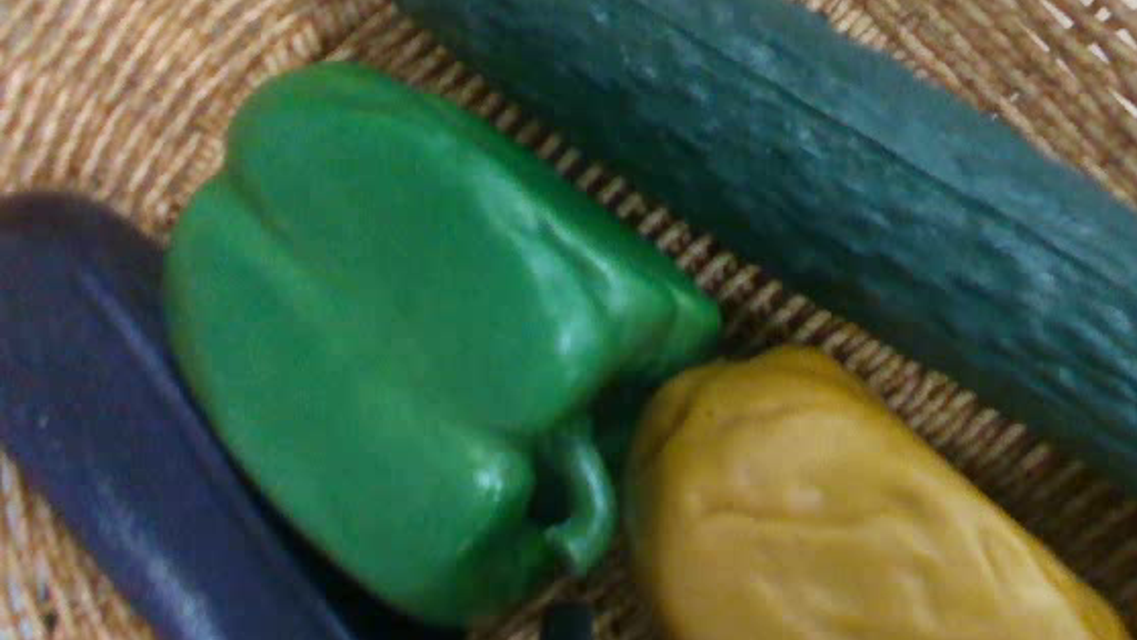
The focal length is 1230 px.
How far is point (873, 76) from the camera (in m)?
0.181
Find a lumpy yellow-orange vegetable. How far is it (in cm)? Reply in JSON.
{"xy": [879, 583], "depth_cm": 16.5}
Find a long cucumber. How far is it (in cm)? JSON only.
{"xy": [917, 196], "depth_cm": 17.5}
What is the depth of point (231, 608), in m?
0.201
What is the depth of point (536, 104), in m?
0.208
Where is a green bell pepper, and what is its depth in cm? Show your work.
Pixel: (408, 329)
Edges: (203, 186), (612, 493)
Span in pixels = √((612 − 203)² + (493 − 186)²) = 511 px
True span ≈ 8.0 cm
Distance from the camera = focal length × true span ÷ span in pixels = 1230 × 8.0 ÷ 511 = 19.3 cm
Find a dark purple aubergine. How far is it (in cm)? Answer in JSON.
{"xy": [145, 484], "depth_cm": 20.3}
